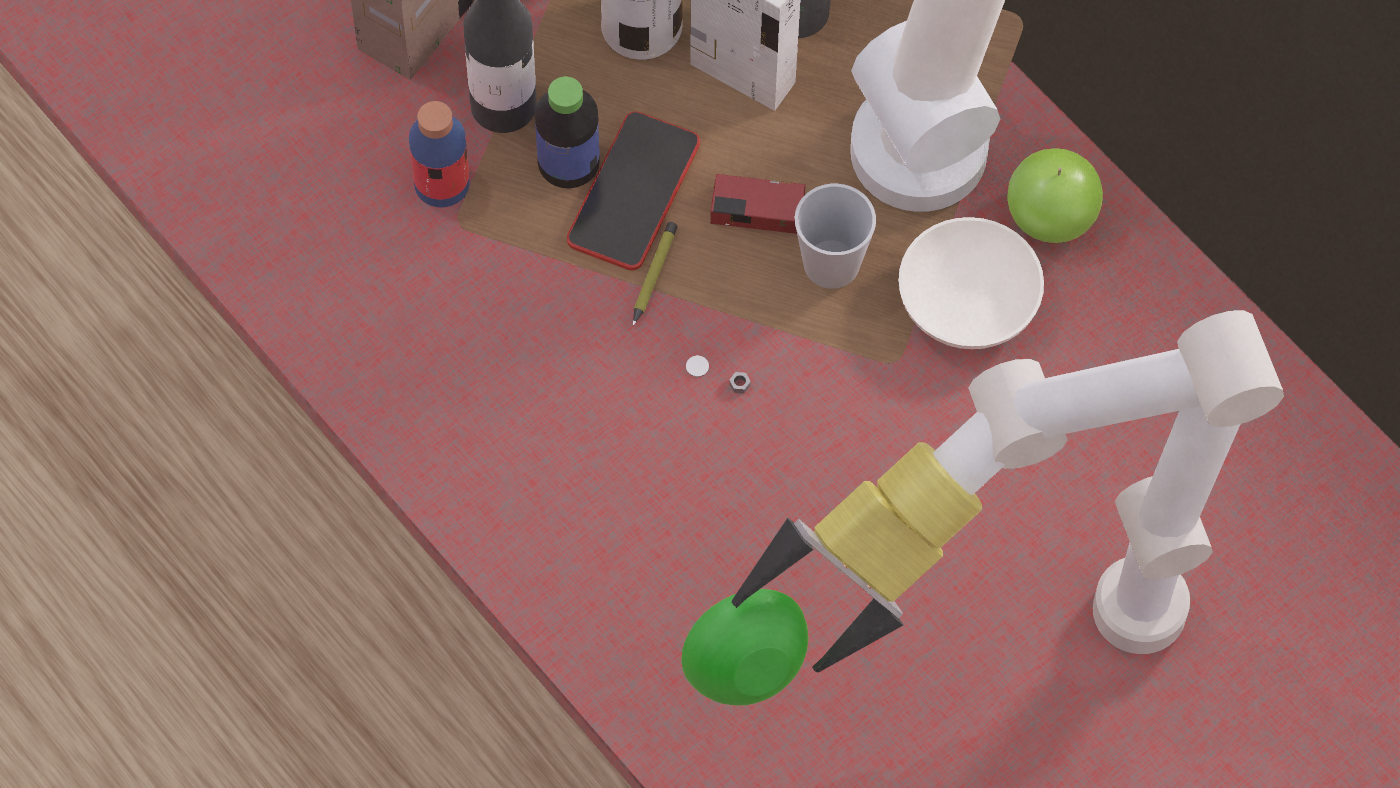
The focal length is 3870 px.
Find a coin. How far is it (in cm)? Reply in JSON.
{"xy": [697, 366], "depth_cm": 337.8}
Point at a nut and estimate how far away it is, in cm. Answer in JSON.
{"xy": [739, 377], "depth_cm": 337.1}
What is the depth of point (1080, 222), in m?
3.386
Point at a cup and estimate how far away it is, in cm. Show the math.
Location: (834, 233)
Edge pixels: (835, 184), (835, 288)
Span in pixels = 288 − 184 = 104 px
Real span ≈ 9.2 cm
Distance = focal length × real span / span in pixels = 3870 × 9.2 / 104 = 342.3 cm
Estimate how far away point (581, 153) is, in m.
3.406
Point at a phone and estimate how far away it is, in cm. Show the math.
Location: (633, 190)
Edge pixels: (597, 173), (669, 208)
Span in pixels = √((669 − 597)² + (208 − 173)²) = 80 px
Real span ≈ 7.3 cm
Distance = focal length × real span / span in pixels = 3870 × 7.3 / 80 = 353.1 cm
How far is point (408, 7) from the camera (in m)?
3.405
